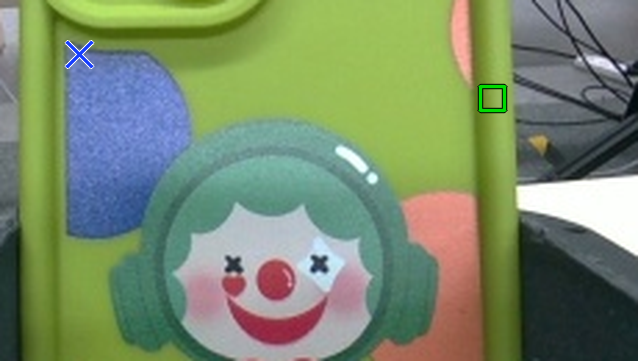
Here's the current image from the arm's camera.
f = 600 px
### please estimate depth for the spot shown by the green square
0.088 m

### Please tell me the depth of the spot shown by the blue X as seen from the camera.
0.079 m

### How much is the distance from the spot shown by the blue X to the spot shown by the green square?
0.057 m

